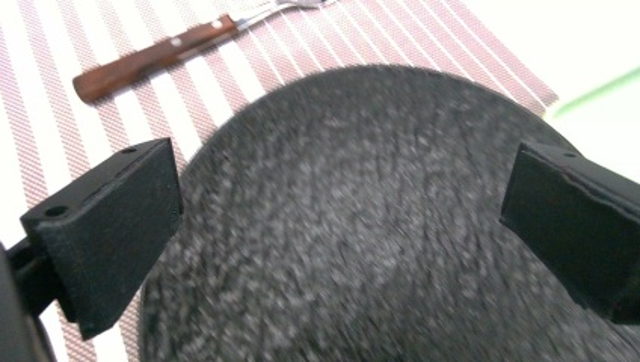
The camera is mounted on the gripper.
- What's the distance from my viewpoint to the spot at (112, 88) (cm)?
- 18.2 centimetres
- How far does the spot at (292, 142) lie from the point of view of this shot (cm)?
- 15.8 centimetres
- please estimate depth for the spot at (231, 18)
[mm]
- 200 millimetres
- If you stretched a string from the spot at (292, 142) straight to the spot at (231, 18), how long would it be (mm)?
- 100 millimetres
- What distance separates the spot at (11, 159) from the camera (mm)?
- 169 millimetres
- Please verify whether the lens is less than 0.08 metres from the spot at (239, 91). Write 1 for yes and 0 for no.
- 0
